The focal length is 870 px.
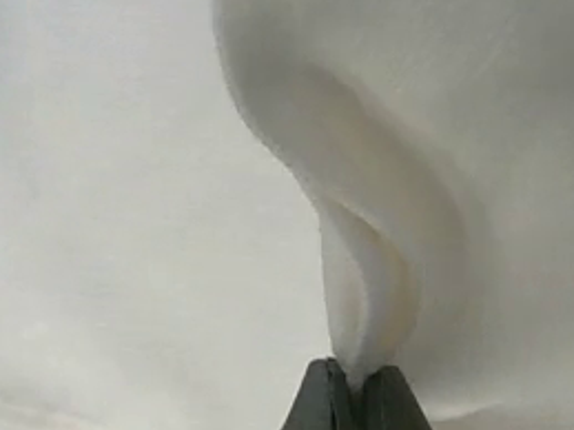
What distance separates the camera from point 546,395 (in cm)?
22.8

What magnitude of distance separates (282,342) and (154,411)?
6.0cm

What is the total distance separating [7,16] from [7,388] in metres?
0.135

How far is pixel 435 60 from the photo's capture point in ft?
0.690

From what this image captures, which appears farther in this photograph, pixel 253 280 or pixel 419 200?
pixel 253 280

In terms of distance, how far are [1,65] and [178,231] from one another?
7.0cm

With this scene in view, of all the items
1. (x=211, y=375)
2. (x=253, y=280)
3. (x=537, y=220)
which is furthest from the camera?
(x=211, y=375)

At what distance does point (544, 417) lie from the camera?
0.756 feet

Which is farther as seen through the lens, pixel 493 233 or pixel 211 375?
pixel 211 375

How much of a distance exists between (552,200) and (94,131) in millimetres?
132

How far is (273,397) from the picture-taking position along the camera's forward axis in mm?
271

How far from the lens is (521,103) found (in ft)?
0.678

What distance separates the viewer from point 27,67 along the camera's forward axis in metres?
0.260

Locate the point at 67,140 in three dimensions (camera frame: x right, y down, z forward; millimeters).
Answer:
(-64, -21, 264)

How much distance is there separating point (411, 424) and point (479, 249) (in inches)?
4.57

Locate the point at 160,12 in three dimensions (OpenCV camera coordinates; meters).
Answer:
(-0.033, -0.053, 0.236)

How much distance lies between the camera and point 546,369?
0.223 m

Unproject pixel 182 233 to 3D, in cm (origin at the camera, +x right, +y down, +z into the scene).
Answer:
(-3.0, 0.6, 26.1)

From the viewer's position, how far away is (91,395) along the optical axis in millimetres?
302

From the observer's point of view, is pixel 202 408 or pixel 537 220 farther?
pixel 202 408

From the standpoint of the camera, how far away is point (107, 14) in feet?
0.797

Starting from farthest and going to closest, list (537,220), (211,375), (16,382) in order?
(16,382) > (211,375) > (537,220)

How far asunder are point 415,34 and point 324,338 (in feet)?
0.309
